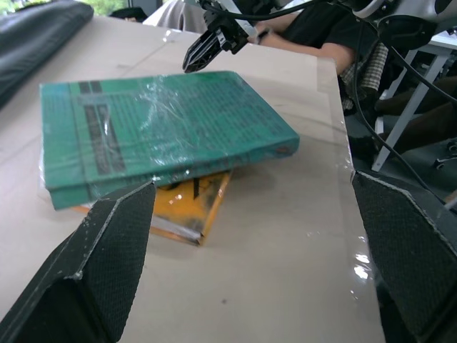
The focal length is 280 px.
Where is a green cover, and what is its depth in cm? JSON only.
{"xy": [116, 133], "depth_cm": 26.4}
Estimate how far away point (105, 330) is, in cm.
6.4
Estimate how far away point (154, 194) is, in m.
0.10
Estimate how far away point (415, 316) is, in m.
0.07
